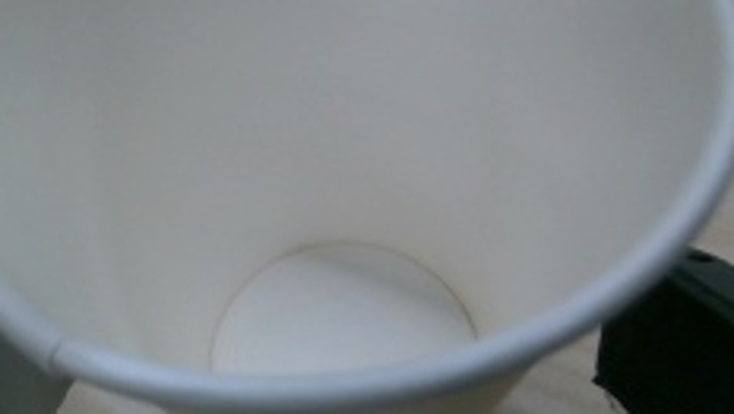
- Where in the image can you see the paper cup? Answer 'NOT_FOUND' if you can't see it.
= <333, 165>
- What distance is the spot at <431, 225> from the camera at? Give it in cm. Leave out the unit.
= 11.2
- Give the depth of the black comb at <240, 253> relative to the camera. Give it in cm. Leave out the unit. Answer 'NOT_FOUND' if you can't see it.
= NOT_FOUND
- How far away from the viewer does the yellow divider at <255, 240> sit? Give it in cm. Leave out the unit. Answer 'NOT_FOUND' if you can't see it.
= NOT_FOUND
